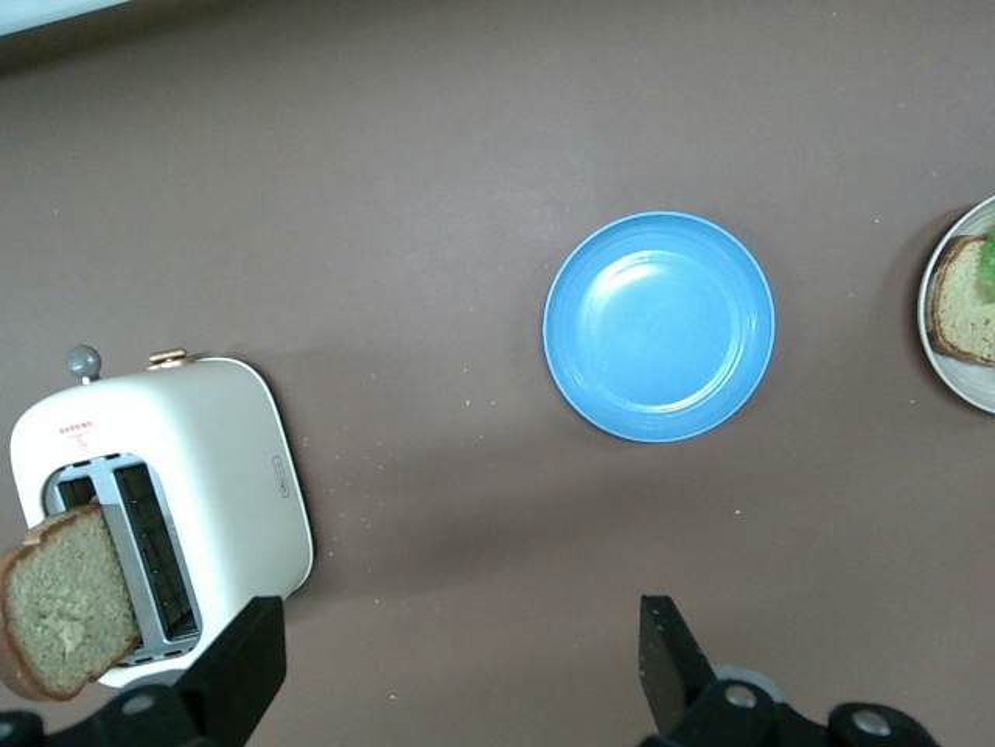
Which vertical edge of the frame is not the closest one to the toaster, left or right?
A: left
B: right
B: right
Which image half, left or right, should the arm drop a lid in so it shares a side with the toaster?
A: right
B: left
B: left
